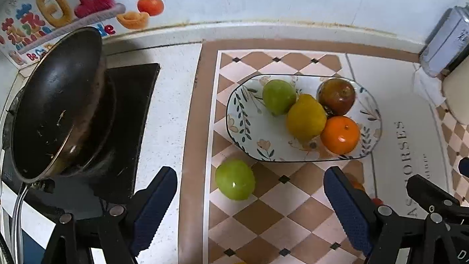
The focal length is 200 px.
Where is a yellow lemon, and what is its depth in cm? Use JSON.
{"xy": [306, 117], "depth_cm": 28.5}
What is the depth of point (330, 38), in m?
0.428
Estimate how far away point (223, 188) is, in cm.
26.6
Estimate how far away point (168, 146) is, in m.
0.336
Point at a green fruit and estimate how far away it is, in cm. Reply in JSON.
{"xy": [234, 175], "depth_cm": 26.5}
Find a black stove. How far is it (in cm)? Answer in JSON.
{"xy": [101, 180], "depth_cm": 29.9}
